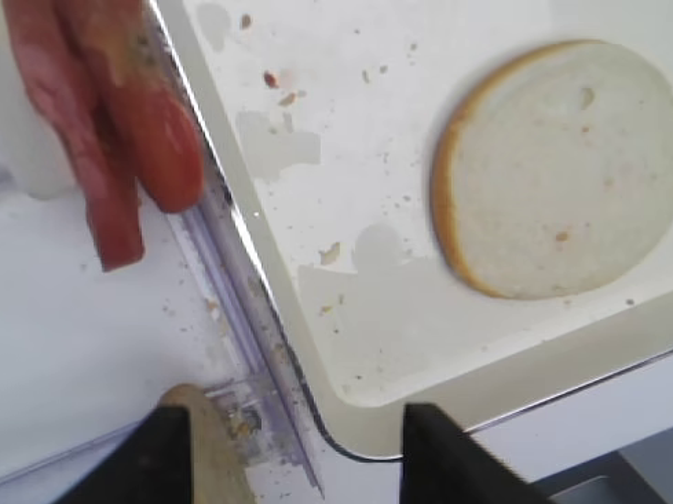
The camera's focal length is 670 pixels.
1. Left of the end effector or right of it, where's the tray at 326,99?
Easy: right.
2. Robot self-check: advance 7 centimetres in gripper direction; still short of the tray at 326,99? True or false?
True.
